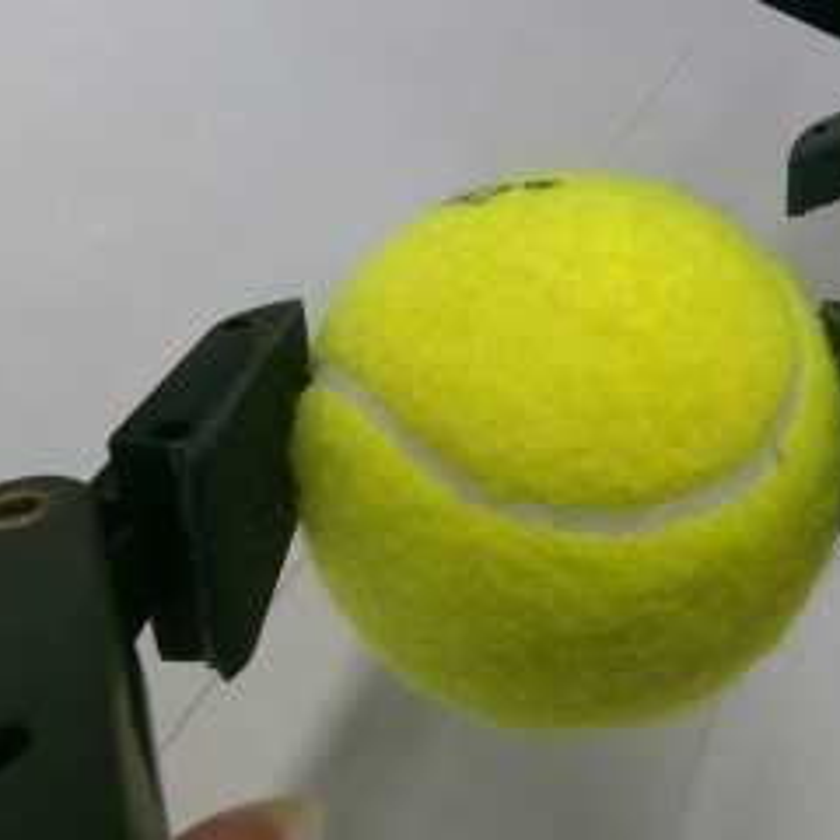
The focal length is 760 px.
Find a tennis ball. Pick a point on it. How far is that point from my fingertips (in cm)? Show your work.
Where the fingertips would meet: at (544, 387), depth ≈ 10.8 cm
Tennis ball: at (568, 446), depth ≈ 6.2 cm
Ahead = object depth − fingertip depth = 6.2 − 10.8 = -4.6 cm
Right of the fingertips ≈ 0.0 cm
Down from the fingertips ≈ 0.7 cm
Distance = √(ahead² + right² + down²) = √((-4.6)² + 0.0² + 0.7²) = 4.7 cm
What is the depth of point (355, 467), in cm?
6.8
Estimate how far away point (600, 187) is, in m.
0.075
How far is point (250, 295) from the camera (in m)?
0.195
